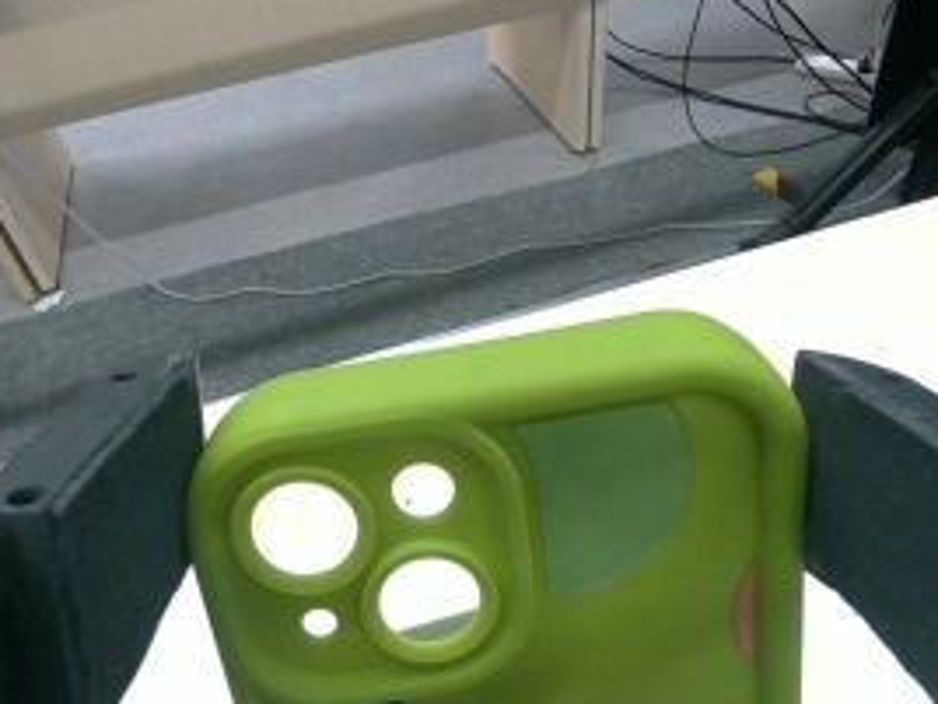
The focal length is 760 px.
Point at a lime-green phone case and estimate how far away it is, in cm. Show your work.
Pixel: (495, 516)
Opposite edges: (190, 535), (799, 535)
Apparent size = 799 - 190 = 609 px
True size ≈ 7.2 cm
Depth = focal length * true size / apparent size = 760 * 7.2 / 609 = 9.0 cm
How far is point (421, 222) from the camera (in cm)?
157.8
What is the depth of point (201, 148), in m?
1.930
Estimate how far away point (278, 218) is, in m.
1.648
